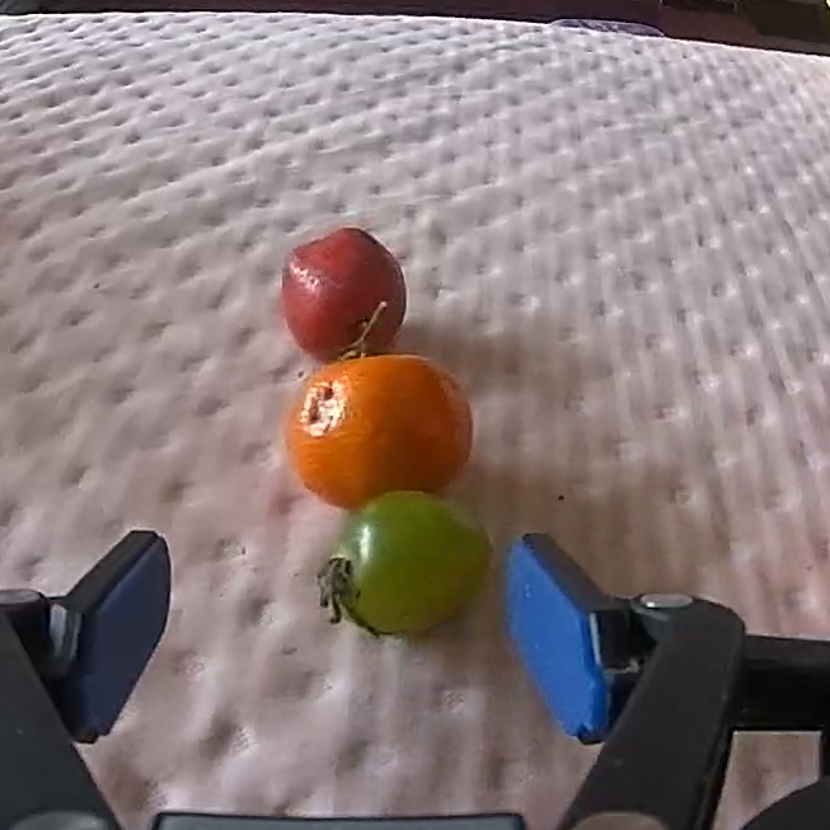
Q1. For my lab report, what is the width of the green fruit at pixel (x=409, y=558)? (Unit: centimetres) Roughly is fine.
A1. About 3 cm

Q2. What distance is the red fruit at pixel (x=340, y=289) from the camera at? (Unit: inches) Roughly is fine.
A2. About 9 in

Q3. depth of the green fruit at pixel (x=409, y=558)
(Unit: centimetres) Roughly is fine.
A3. About 17 cm

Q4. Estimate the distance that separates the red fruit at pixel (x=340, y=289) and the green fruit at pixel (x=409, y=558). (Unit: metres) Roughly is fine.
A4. About 0.09 m

